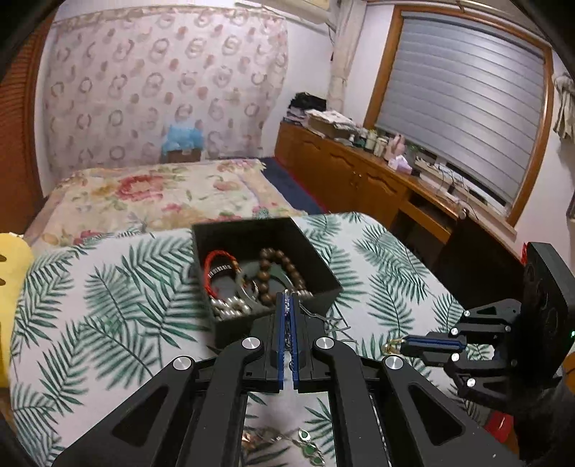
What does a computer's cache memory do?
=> It keeps frequently used data close to the processor so it can be fetched faster.
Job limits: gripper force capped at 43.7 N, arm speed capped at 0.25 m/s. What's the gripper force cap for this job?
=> 43.7 N
What's the distance to the wooden cabinet at (363, 176) from the camera position in m? Just the number.
=> 1.41
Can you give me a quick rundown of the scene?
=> It's a bedroom with a table in front, covered in a white cloth with a green leaf print. An open bin holding beaded jewellery sits on the table, with black gripper parts around it. Behind are a floral bed, a wooden unit along the wall and a window with closed blinds.
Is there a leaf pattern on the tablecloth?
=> Yes, green leaves.
